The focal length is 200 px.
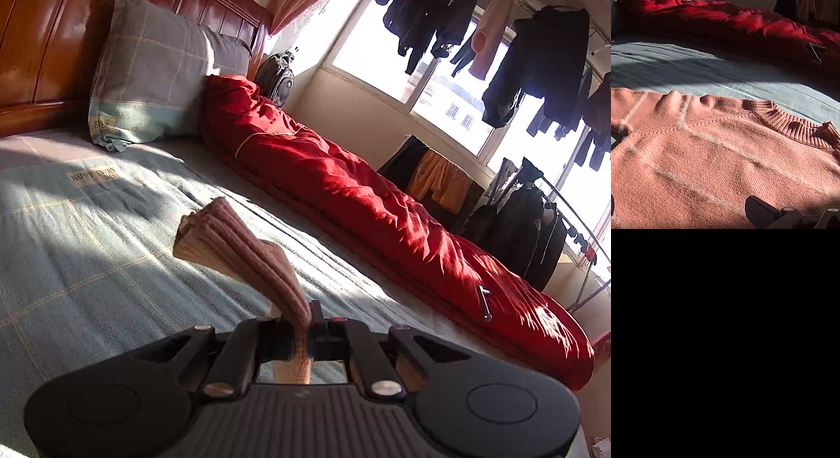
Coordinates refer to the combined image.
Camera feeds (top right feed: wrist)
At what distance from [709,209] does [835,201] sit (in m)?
0.176

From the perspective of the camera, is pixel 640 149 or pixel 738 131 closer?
pixel 640 149

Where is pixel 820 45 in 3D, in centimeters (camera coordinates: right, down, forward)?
(36.6, -26.6, 67.5)

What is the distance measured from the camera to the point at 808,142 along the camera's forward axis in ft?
1.114

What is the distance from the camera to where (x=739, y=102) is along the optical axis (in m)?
0.416

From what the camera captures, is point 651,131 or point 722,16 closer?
point 651,131

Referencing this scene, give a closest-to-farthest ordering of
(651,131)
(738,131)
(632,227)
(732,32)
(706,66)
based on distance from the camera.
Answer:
(632,227) → (651,131) → (738,131) → (706,66) → (732,32)

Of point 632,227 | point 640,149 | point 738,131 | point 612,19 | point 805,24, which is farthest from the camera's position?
point 805,24

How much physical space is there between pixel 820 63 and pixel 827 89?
0.100 m

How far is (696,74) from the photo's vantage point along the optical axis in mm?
532

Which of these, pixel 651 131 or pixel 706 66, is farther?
pixel 706 66

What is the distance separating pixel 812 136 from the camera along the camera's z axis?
13.71 inches

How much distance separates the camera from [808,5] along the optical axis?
1.376m

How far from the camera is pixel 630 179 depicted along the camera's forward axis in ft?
0.761

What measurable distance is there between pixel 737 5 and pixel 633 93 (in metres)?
0.849

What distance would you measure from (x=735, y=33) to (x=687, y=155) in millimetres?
568

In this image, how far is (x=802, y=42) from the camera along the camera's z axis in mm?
650

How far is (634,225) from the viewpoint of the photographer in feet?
0.596

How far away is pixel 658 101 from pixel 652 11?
0.725 m

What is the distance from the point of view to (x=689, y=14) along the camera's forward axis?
814 mm

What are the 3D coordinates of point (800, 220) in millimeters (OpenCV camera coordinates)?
(37, 45, 79)

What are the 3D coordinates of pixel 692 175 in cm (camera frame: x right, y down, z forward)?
(-4.2, 7.8, 25.0)

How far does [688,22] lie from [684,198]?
0.751 m
